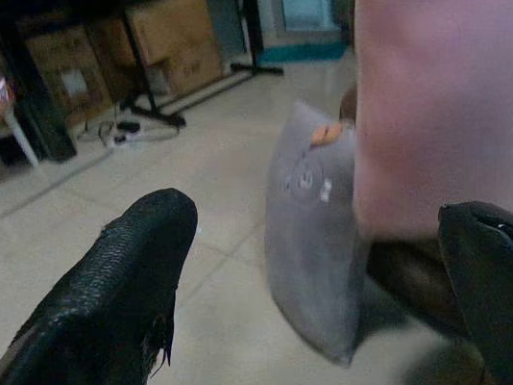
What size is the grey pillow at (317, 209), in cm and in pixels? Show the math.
Actual span ≈ 40.0 cm
Edges: (312, 345), (322, 114)
Apparent span = √((322 − 312)² + (345 − 114)²) = 231 px
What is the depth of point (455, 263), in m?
0.090
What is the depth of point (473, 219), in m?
0.085
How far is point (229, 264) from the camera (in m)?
0.908
